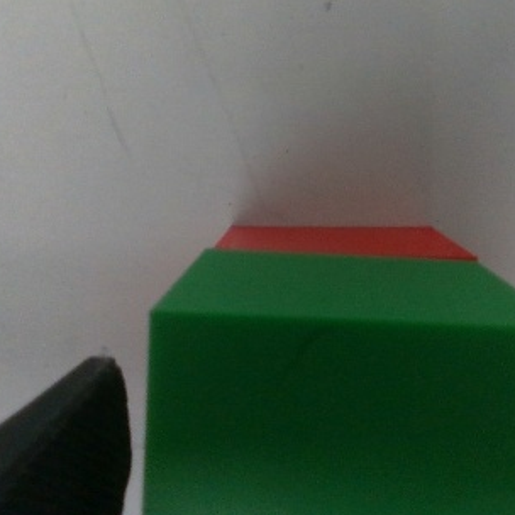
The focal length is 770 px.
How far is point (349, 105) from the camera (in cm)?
17.9
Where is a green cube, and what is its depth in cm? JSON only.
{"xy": [356, 398], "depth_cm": 10.0}
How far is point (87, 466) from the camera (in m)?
0.103
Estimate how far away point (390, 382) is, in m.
0.100
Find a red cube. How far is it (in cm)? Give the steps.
Pixel: (348, 241)
Endpoints: (226, 233), (458, 244)
Apparent size = sqrt((458 - 226)**2 + (244 - 233)**2) = 232 px
Actual size ~ 5.3 cm
Distance = focal length * actual size / apparent size = 770 * 5.3 / 232 = 17.6 cm
